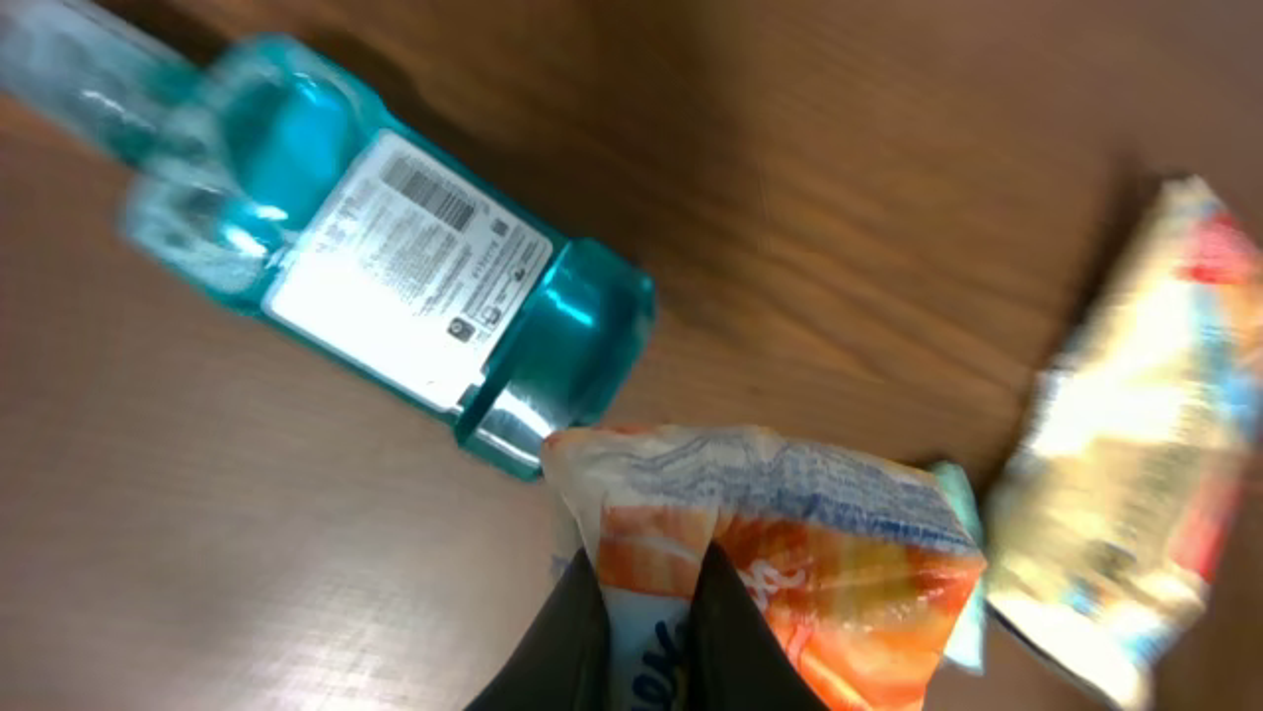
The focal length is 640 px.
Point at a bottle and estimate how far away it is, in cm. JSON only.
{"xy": [304, 208], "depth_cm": 16.8}
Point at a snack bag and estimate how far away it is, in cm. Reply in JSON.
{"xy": [1115, 500], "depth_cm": 25.8}
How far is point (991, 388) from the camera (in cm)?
28.8
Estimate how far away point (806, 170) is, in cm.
25.0
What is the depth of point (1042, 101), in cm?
28.3
